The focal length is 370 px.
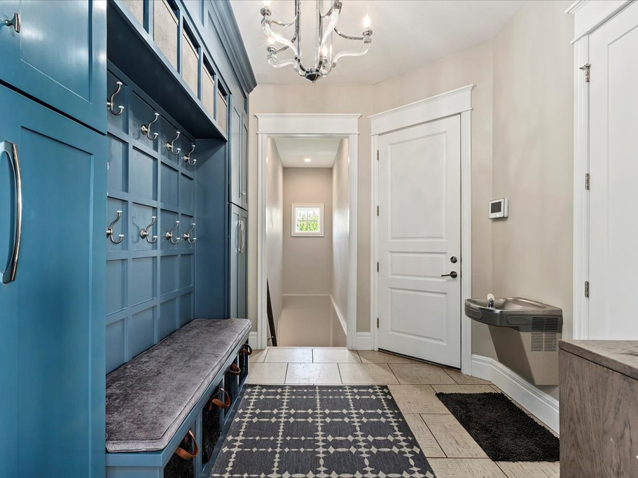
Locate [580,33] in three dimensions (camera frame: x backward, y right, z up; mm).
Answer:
(-2014, 1396, 1100)

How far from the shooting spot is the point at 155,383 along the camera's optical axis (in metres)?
1.39

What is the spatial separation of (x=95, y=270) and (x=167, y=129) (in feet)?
4.56

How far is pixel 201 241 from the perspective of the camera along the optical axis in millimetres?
2585

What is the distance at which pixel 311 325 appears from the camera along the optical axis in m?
6.74

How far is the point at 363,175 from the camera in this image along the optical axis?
378 cm

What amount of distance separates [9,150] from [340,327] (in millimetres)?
5318

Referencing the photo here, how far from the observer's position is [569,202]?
6.94ft

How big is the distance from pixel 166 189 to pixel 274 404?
155cm

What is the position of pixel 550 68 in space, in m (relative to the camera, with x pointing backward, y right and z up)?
(-2.30, 1.41, 1.04)

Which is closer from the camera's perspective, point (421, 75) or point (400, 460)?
point (400, 460)

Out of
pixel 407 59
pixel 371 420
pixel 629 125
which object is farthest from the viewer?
pixel 407 59

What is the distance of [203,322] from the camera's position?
7.91 ft

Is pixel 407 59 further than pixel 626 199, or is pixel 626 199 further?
pixel 407 59

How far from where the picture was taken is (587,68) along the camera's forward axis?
198cm

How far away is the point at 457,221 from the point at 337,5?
6.66ft

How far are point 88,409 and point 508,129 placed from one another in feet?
9.83

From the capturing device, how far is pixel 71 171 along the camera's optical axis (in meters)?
0.82

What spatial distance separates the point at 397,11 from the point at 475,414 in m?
2.77

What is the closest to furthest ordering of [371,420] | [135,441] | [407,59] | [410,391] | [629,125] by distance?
1. [135,441]
2. [629,125]
3. [371,420]
4. [410,391]
5. [407,59]

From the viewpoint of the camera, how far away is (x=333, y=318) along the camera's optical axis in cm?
664

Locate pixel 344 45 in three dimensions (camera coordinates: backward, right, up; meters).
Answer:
(-3.11, 0.21, 1.62)
